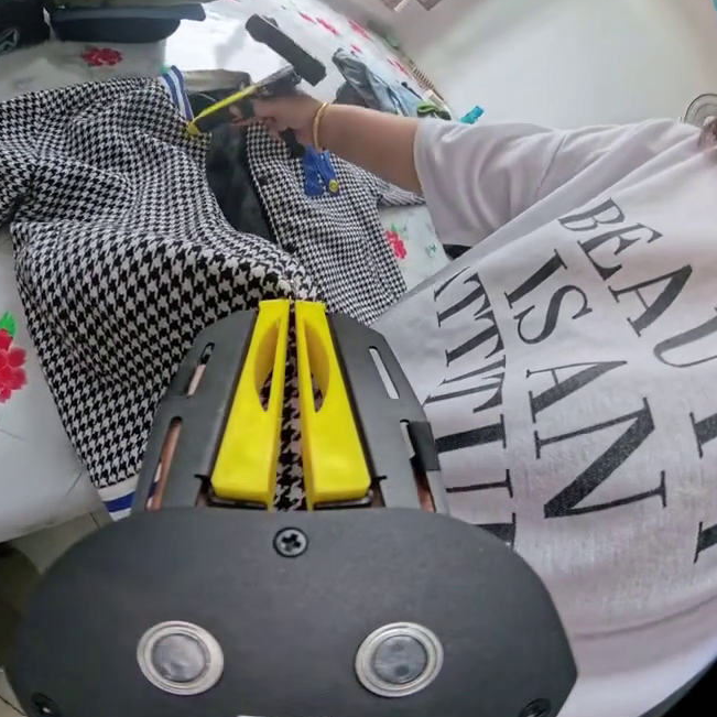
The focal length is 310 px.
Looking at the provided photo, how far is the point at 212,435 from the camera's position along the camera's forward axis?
6.9cm

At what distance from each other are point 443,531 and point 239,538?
38mm

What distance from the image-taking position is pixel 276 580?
45 millimetres

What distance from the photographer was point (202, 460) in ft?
0.211

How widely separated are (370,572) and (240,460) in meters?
0.037

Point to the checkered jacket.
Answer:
(129, 227)

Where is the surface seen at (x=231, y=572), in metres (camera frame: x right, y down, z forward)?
(-0.019, 0.038, 0.045)

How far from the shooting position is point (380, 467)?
0.238 feet

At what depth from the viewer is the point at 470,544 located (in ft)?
0.181

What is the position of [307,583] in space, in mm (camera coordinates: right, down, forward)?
(-7, 39, 46)

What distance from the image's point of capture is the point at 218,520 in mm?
51

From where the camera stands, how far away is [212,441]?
0.068m

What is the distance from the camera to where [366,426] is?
3.16 inches
